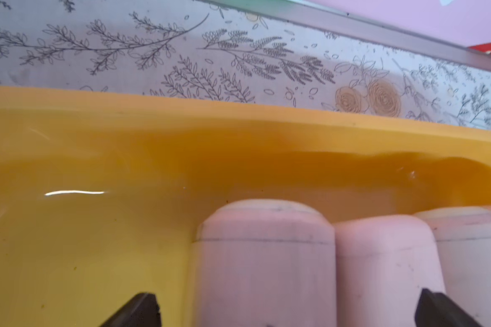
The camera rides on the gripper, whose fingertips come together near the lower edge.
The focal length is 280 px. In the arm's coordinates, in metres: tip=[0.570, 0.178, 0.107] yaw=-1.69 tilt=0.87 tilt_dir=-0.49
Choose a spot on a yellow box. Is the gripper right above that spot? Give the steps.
Yellow box: pixel (19, 132)
Where the gripper would land: (288, 312)
Error right in the picture ≈ -0.095 m
Error up in the picture ≈ 0.056 m
Picture right, in the arm's axes = (cos(yaw), sin(yaw)) = (cos(-1.69), sin(-1.69)) = (-0.119, -0.993)
Picture up, in the arm's axes = (-sin(yaw), cos(yaw)) = (0.993, -0.119)
Move = error right * picture right + error up * picture up = -0.095 * (-0.119, -0.993) + 0.056 * (0.993, -0.119) = (0.067, 0.088) m
Target = tip + move = (0.570, 0.178) + (0.067, 0.088) = (0.637, 0.266) m
Distance to move = sqrt(0.067^2 + 0.088^2) = 0.111 m
Lined up (within 0.02 m)? 0.111 >= 0.02, so no
